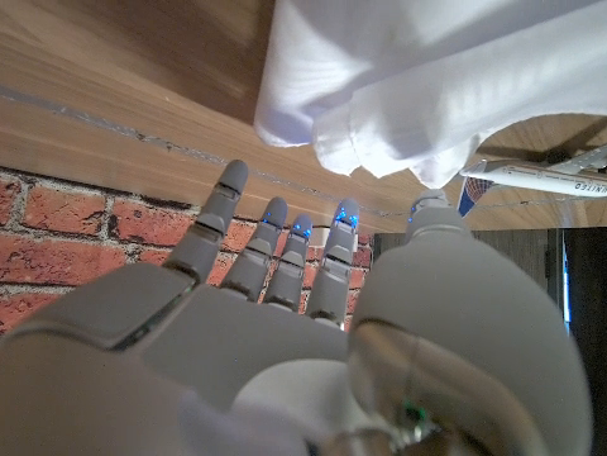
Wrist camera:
Where along the depth axis is the toy plane at x=551, y=176, counting from the camera? Measure in centimetres. Just the number. 20.5
Need the farther of point x=149, y=25 and point x=133, y=248 from the camera. point x=133, y=248
Point x=288, y=15 vs point x=183, y=148: is the first one nearer the camera? True or false? True.
What distance is there between the toy plane at x=551, y=176 and point x=206, y=67? Measure in centimetres. Just the number. 23.9
Give me the depth of point x=206, y=67. Measure in centimetres. Just the number. 14.4
